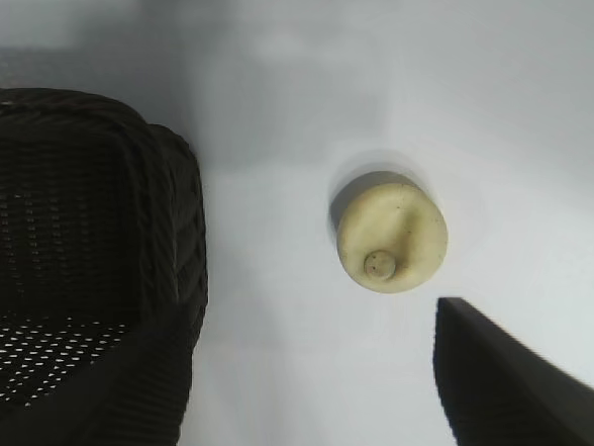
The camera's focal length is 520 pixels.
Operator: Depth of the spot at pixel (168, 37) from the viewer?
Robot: 12.8 inches
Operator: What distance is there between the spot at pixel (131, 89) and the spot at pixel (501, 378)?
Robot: 12.1 inches
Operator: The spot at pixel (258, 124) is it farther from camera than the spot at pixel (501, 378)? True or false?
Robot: true
